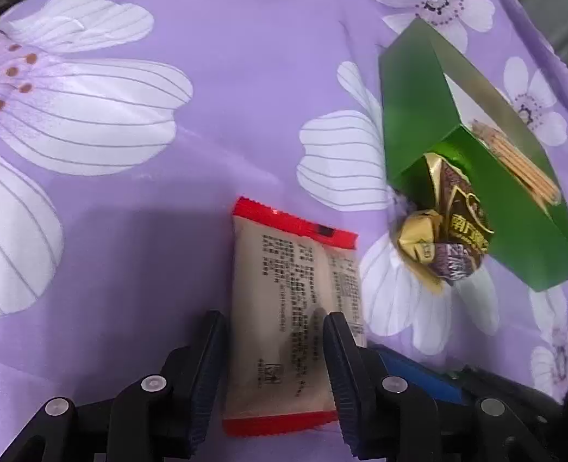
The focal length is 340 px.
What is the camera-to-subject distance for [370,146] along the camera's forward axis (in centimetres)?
21.2

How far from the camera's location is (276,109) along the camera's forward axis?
189 millimetres

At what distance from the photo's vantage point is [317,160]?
0.621ft

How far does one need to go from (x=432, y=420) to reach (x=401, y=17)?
1.891ft

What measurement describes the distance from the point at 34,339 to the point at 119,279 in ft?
0.125

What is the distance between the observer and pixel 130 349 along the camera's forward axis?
0.099 meters

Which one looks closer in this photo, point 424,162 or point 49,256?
point 49,256

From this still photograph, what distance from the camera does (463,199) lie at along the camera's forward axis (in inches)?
6.90

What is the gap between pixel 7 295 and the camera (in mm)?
82

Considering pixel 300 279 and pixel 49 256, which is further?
pixel 300 279

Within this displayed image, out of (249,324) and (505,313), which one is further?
(505,313)

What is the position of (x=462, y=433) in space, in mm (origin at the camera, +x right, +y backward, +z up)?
(43, -61, -48)

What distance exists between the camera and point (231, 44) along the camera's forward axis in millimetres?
195

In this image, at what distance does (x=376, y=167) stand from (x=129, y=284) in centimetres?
16.2

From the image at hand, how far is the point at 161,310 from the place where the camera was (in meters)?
0.110

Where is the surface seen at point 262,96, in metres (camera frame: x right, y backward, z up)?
(-0.012, -0.188, 0.080)

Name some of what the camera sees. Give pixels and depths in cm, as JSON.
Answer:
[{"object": "green box", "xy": [432, 124], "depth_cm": 19.5}, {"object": "tan snack packet", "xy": [296, 314], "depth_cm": 12.6}]

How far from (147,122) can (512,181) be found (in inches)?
8.88
